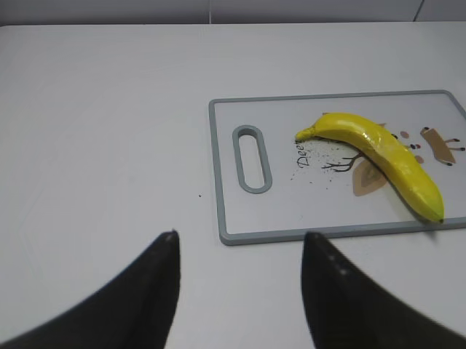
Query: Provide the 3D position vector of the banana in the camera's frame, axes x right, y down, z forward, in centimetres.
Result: [14.6, -4.4, 44.8]
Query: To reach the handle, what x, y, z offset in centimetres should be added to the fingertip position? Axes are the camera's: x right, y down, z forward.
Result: [1.6, -7.8, 36.6]
